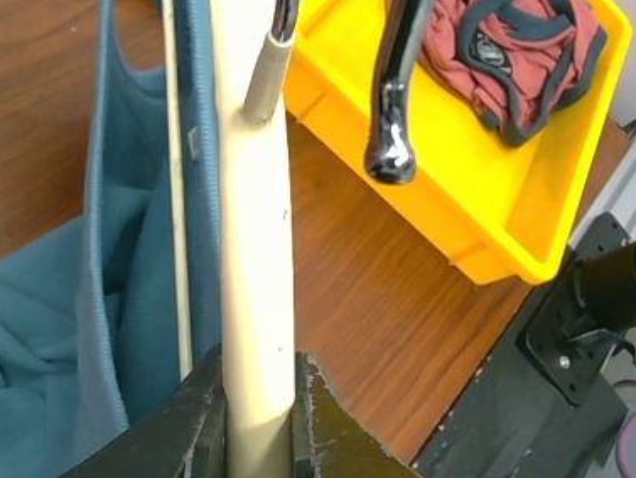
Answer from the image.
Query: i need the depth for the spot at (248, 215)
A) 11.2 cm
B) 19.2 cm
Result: A) 11.2 cm
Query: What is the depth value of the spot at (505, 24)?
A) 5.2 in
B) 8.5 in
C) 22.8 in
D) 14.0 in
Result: C) 22.8 in
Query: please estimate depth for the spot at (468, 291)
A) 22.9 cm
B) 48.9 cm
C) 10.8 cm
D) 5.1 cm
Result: B) 48.9 cm
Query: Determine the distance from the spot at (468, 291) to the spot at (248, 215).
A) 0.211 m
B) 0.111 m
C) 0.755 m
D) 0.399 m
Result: D) 0.399 m
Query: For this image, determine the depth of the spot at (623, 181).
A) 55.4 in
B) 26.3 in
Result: B) 26.3 in
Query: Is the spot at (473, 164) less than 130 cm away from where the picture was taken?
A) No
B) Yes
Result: B) Yes
